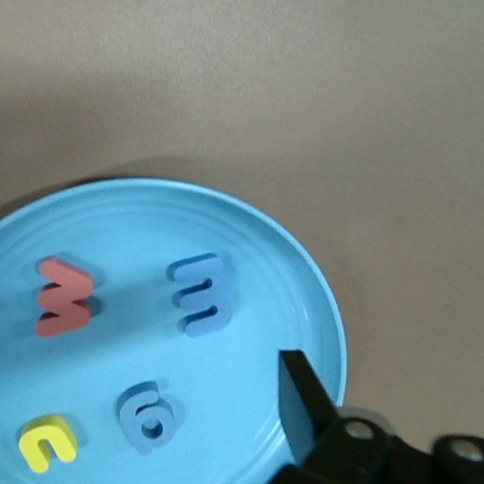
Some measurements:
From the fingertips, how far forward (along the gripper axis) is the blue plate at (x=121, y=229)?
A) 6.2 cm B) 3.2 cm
A

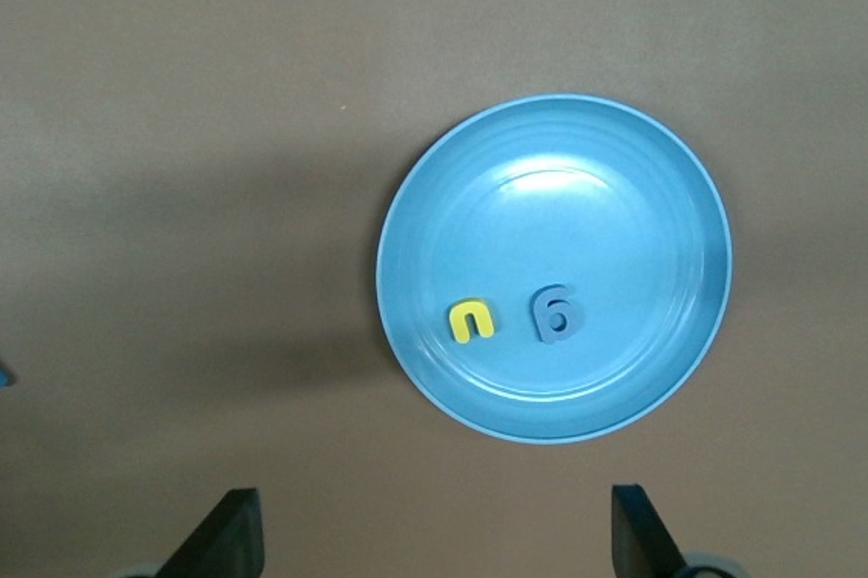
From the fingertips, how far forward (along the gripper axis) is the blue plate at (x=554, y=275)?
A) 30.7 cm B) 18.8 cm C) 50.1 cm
B

